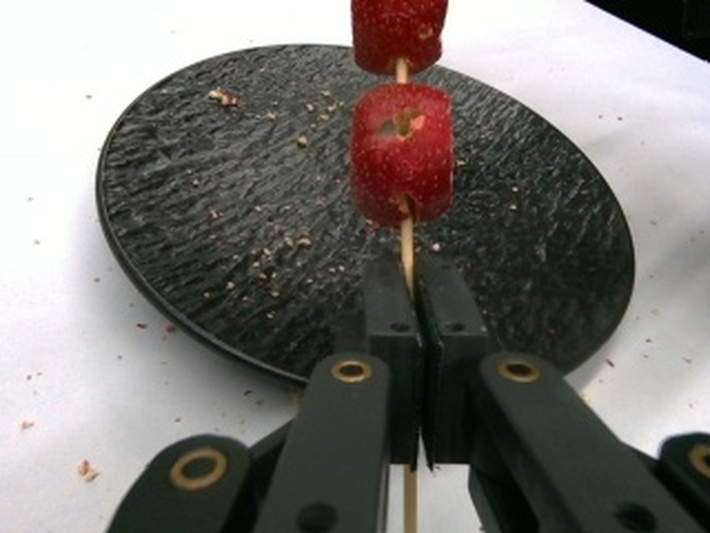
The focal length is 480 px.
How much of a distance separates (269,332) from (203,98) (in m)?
0.13

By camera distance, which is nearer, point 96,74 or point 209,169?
point 209,169

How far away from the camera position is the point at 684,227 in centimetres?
24.3

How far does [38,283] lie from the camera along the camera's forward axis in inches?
6.24

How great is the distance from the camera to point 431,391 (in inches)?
3.13

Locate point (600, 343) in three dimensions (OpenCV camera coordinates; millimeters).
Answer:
(78, 24, 152)

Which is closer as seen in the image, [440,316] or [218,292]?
[440,316]

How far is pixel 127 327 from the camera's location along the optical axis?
0.15m

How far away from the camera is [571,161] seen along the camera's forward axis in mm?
226

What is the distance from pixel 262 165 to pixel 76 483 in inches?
5.16

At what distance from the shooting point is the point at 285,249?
0.566 ft

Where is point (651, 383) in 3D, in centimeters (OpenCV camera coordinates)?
(10.8, 4.2, 17.3)

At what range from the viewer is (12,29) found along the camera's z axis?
0.852ft

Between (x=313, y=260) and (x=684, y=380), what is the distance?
0.14 metres

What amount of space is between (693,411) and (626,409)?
0.03m

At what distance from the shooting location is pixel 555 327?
0.16 meters

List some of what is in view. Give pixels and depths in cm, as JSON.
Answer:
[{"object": "plate", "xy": [222, 223], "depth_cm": 17.3}]

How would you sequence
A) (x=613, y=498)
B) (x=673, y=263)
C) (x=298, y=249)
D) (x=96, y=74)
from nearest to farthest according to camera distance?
(x=613, y=498) → (x=298, y=249) → (x=673, y=263) → (x=96, y=74)
